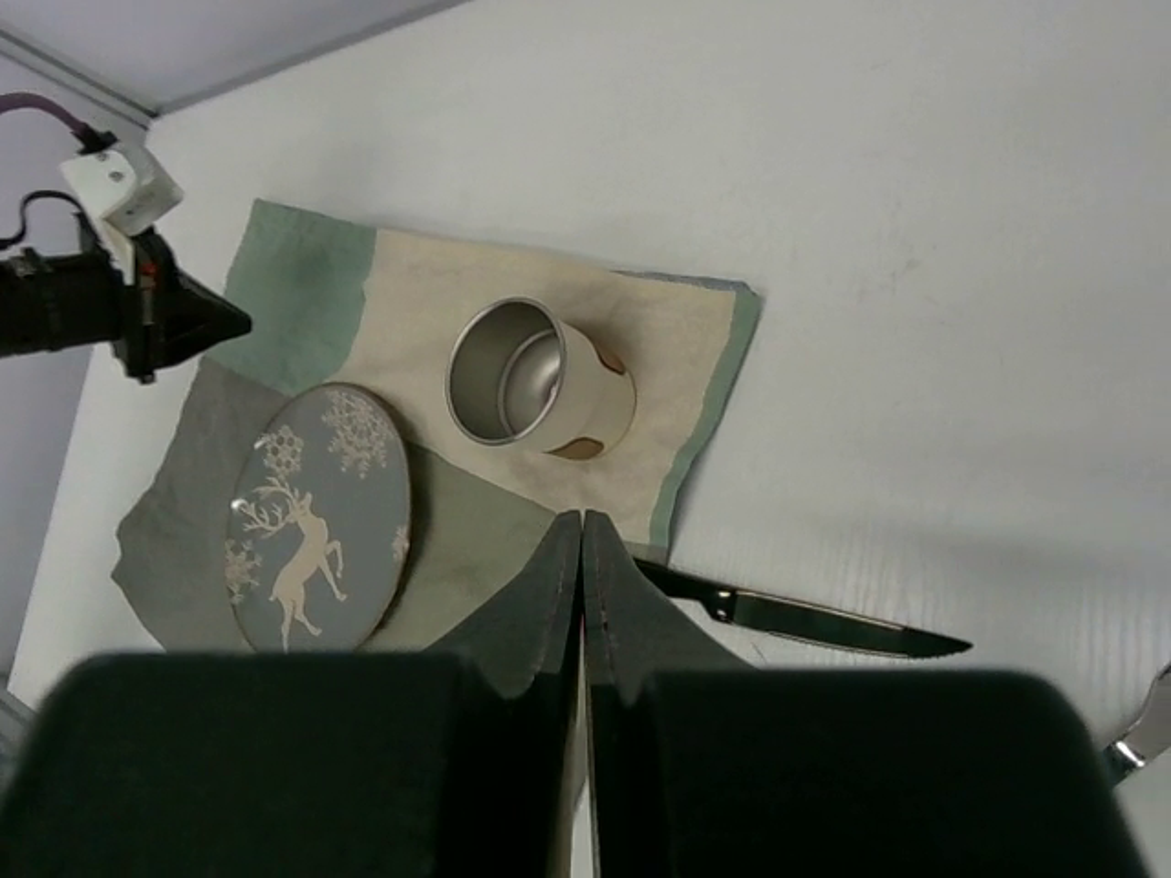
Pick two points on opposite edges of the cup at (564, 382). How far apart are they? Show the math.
Actual span ~ 10.4 cm
Edge pixels: (449, 362), (634, 394)
Span in the image = sqrt((634 - 449)**2 + (394 - 362)**2) = 188 px
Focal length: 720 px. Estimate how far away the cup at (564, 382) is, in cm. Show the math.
Depth = focal length * actual span / span in the image = 720 * 10.4 / 188 = 39.8 cm
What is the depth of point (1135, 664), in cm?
26.9
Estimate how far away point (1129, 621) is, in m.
0.273
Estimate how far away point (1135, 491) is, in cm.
27.9
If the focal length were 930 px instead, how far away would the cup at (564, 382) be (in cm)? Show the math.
Depth = focal length * actual span / span in the image = 930 * 10.4 / 188 = 51.4 cm
